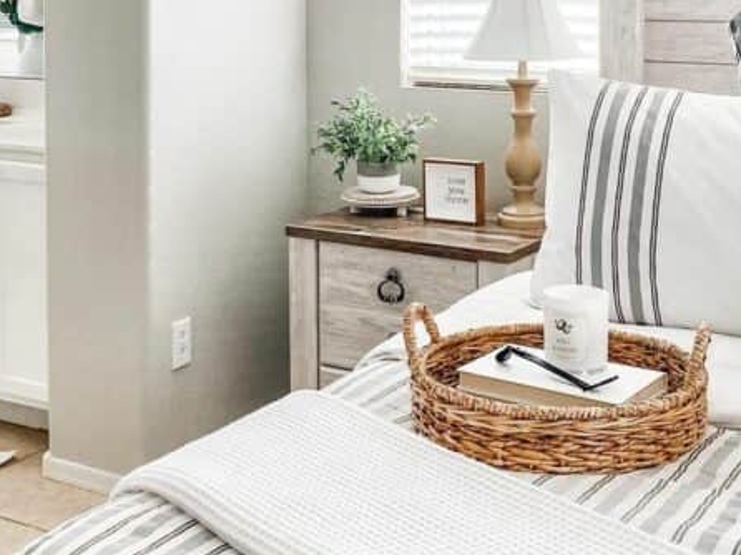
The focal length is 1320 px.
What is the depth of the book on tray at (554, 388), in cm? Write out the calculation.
Opposite edges: (459, 368), (665, 390)
Actual size ≈ 26.8 cm
Size in the image = √((665 - 459)² + (390 - 368)²) = 207 px
Distance = focal length · actual size / size in the image = 1320 · 26.8 / 207 = 170.9 cm
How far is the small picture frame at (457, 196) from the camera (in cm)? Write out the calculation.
Opposite edges: (454, 159), (454, 224)
Actual size ≈ 15.5 cm
Size in the image = 224 - 159 = 65 px
Distance = focal length · actual size / size in the image = 1320 · 15.5 / 65 = 314.8 cm
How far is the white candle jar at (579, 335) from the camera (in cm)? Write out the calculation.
Opposite edges: (575, 284), (575, 374)
Actual size ≈ 11.7 cm
Size in the image = 374 - 284 = 90 px
Distance = focal length · actual size / size in the image = 1320 · 11.7 / 90 = 171.6 cm
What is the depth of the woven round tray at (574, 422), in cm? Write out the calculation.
Opposite edges: (409, 384), (708, 411)
Actual size ≈ 35.5 cm
Size in the image = √((708 - 409)² + (411 - 384)²) = 300 px
Distance = focal length · actual size / size in the image = 1320 · 35.5 / 300 = 156.2 cm
